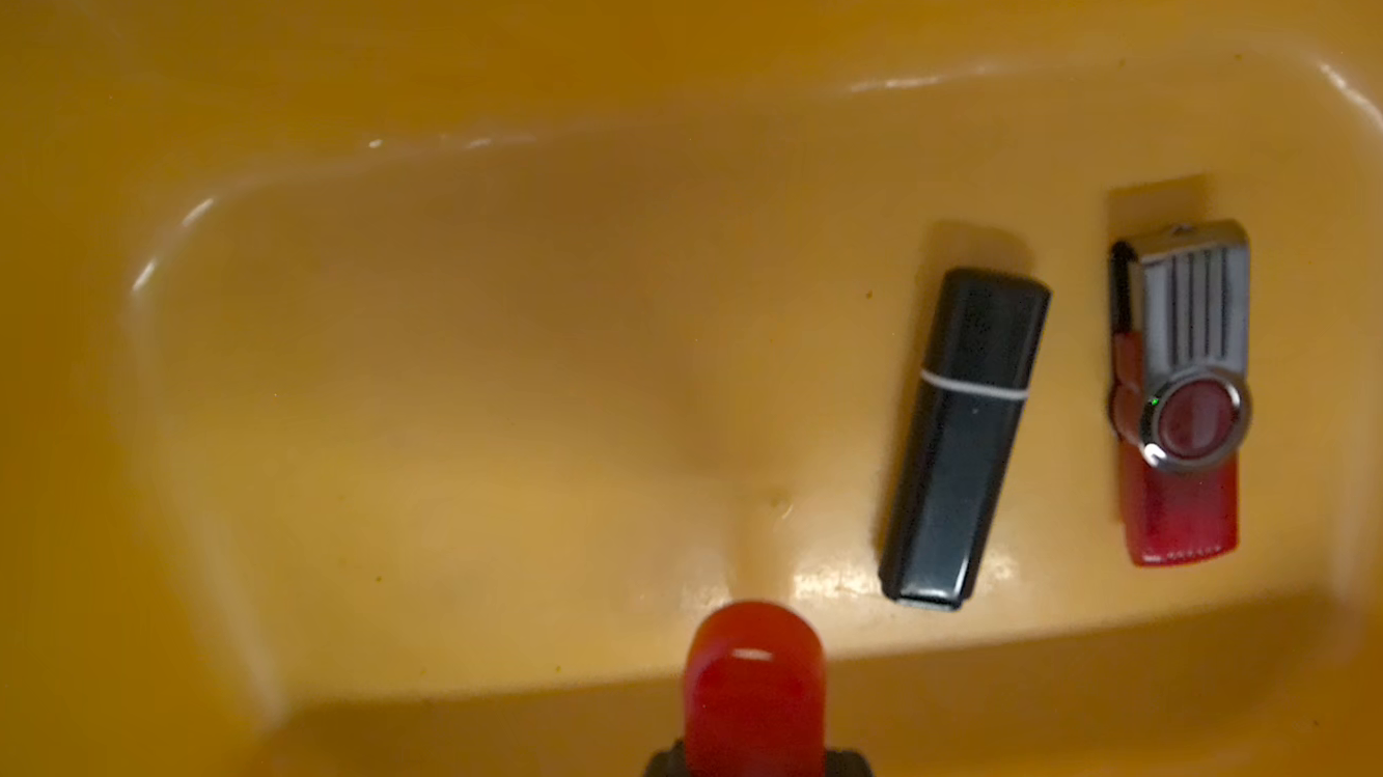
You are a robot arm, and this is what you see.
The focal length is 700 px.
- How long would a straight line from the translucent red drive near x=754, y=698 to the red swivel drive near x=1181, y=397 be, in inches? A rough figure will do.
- My estimate is 3 in.
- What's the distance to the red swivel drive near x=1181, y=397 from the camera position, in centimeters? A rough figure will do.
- 11 cm.
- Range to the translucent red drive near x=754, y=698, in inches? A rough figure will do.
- Close to 3 in.
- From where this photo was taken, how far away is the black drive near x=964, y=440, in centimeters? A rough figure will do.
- It's roughly 12 cm from the lens.
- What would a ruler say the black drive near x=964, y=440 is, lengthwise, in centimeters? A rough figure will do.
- Around 6 cm, longest side.
